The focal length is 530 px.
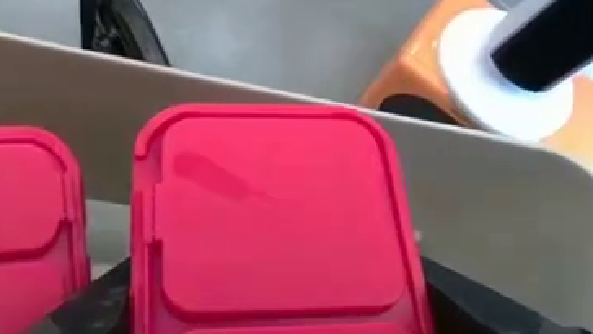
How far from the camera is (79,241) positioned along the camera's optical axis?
0.09m

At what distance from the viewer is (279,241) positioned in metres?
0.08

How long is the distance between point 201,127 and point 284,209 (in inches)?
0.74

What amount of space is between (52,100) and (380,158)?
0.08 m

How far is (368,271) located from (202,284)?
0.03m

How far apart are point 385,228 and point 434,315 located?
1.7 centimetres

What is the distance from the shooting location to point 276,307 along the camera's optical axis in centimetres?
7.5

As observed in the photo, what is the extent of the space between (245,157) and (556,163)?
3.89 inches

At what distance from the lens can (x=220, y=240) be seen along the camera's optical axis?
0.254ft

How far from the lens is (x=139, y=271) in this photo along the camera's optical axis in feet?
0.24

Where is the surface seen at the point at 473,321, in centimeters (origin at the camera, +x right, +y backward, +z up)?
(2.4, -7.7, -2.2)

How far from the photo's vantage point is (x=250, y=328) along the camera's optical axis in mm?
73

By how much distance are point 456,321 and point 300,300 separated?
0.95 inches

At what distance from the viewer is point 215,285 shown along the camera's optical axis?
74 millimetres

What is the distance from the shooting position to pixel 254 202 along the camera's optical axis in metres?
0.08

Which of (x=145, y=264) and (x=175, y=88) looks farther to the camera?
(x=175, y=88)

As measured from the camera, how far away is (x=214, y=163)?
0.08 meters

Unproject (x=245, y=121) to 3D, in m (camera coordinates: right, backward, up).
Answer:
(-0.009, -0.088, 0.007)

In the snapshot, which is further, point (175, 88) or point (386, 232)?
point (175, 88)

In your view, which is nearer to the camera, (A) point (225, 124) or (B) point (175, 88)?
(A) point (225, 124)

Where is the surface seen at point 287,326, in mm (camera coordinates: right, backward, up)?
(-1, -75, -23)
